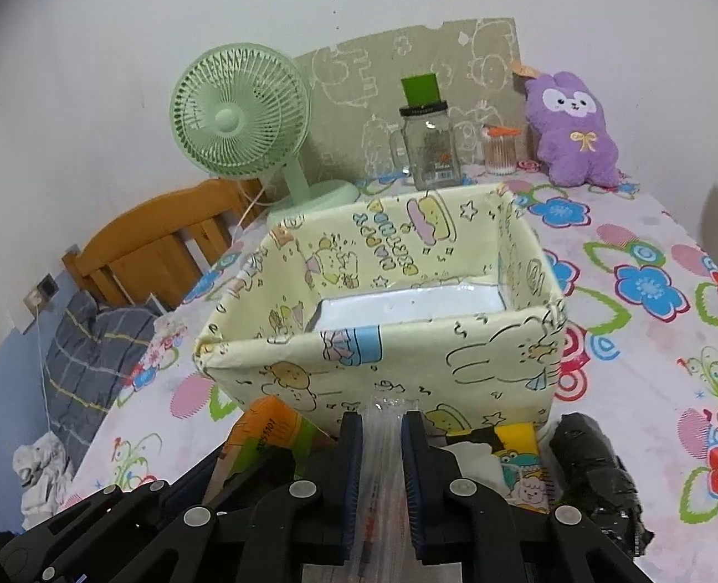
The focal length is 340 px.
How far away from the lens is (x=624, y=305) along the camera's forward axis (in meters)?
0.227

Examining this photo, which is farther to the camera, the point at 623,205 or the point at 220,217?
the point at 220,217

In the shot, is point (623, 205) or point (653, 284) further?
point (623, 205)

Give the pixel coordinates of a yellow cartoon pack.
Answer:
[522, 467]

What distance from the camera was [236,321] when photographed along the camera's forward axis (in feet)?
0.701

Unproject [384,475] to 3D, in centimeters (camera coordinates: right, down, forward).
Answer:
(0.9, 6.8, 11.4)

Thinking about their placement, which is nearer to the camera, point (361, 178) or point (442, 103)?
point (442, 103)

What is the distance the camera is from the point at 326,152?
0.648 metres

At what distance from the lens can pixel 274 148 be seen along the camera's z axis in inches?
17.60

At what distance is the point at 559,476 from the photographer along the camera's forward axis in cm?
14.6

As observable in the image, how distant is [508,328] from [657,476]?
144 millimetres

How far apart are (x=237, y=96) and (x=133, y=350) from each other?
733mm

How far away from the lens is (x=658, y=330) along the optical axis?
7.67 inches

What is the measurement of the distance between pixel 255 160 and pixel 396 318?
0.333 m

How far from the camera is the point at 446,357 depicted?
14.3cm

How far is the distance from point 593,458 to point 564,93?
1.765ft

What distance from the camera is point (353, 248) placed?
0.948 ft

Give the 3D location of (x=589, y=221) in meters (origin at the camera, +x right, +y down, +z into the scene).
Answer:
(0.277, -0.096, 0.342)
